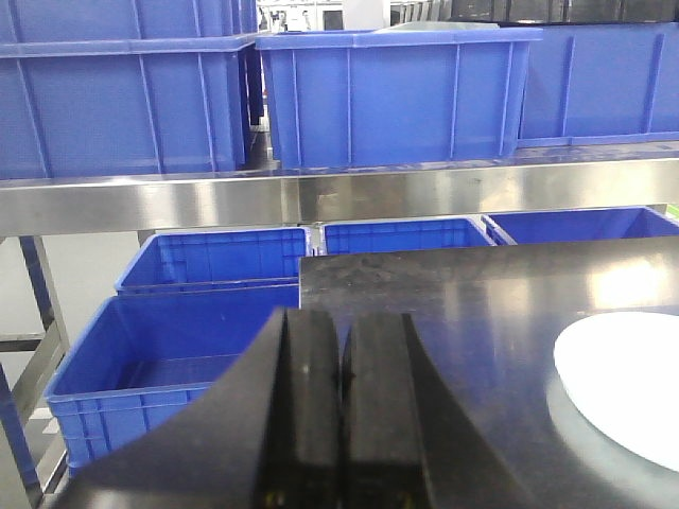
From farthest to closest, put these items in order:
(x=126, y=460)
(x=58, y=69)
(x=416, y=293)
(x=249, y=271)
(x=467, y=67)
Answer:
(x=249, y=271)
(x=467, y=67)
(x=58, y=69)
(x=416, y=293)
(x=126, y=460)

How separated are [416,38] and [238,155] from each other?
0.260 meters

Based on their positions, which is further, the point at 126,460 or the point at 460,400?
the point at 460,400

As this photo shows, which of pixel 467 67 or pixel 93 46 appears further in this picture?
pixel 467 67

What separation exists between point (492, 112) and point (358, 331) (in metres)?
0.628

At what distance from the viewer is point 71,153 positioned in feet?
2.102

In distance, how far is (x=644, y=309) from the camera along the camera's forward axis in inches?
20.19

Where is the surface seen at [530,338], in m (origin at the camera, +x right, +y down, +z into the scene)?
(0.183, 0.096, 0.471)

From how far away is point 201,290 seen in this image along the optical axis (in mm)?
1122

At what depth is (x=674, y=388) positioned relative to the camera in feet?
1.313

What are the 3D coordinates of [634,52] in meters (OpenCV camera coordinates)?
(0.443, -0.258, 0.758)

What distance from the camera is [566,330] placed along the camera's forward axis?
444mm

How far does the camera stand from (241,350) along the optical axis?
1179mm

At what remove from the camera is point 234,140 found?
2.172 feet

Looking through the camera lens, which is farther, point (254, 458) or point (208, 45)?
point (208, 45)

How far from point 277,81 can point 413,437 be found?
607mm

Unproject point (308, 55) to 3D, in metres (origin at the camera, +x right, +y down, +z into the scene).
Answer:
(-0.022, -0.210, 0.628)

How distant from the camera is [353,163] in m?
0.680

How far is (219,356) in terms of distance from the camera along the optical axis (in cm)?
117.1

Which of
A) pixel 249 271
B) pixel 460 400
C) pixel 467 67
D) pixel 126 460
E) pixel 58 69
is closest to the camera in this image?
pixel 126 460

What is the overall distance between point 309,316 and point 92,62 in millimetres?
593

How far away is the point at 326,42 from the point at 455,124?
194 millimetres

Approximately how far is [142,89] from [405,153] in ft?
1.088
